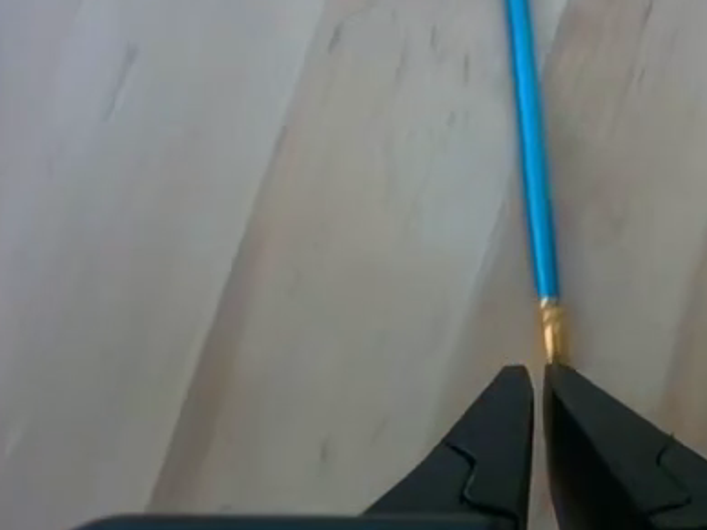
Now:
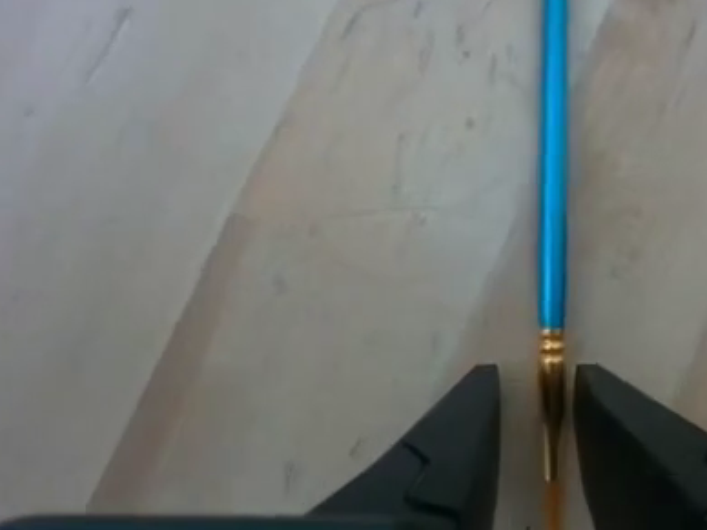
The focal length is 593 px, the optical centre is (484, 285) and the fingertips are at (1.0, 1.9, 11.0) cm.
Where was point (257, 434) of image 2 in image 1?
[288, 435]
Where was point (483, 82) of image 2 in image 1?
[459, 78]
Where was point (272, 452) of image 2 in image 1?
[303, 451]
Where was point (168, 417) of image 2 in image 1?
[210, 427]
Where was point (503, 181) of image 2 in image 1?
[487, 170]
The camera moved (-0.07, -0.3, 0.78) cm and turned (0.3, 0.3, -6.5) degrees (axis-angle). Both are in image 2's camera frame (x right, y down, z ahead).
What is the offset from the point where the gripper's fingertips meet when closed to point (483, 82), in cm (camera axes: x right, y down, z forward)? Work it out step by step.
In image 1: (459, 78)
Lens distortion: small
With the camera's turn undone = (459, 78) rotated by (-0.3, -0.3, 6.5) degrees = (479, 80)
Parallax in x = 479 − 483 = -4 px, too small to triangulate
Estimated depth ≈ 10.0 cm
Right of the camera = (x − centre x) × depth / focal length = (483 − 484) × 10.0 / 593 = 0.0 cm
Down from the camera = (y − centre y) × depth / focal length = (82 − 285) × 10.0 / 593 = -3.4 cm
Offset = (right, down, depth) − fingertips = (0.0, -3.4, 10.0) − (1.0, 1.9, 11.0) = (-1.0, -5.3, -1.0) cm
Would closing now pinch that exact spot? no
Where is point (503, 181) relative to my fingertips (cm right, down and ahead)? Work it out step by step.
In image 1: (487, 170)
Lens distortion: small
With the camera's turn undone = (487, 170) rotated by (-0.3, -0.3, 6.5) degrees = (497, 174)
Parallax in y = 174 − 181 = -7 px, too small to triangulate
Estimated depth ≈ 10.0 cm
Right of the camera = (x − centre x) × depth / focal length = (503 − 484) × 10.0 / 593 = 0.3 cm
Down from the camera = (y − centre y) × depth / focal length = (181 − 285) × 10.0 / 593 = -1.8 cm
Offset = (right, down, depth) − fingertips = (0.3, -1.8, 10.0) − (1.0, 1.9, 11.0) = (-0.7, -3.7, -1.0) cm
Would closing now pinch that exact spot? no
